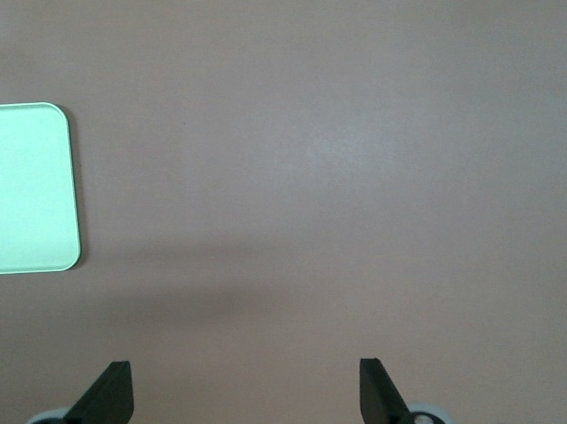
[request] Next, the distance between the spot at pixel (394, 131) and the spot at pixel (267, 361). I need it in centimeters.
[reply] 42.3 centimeters
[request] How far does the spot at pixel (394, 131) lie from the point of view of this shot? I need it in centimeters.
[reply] 61.2 centimeters
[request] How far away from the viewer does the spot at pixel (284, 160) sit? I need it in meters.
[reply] 0.611 meters
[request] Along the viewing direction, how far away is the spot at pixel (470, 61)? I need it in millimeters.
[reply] 609 millimeters
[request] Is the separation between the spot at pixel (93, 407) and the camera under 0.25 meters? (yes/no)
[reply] Yes
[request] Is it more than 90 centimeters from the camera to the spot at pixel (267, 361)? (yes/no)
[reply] No
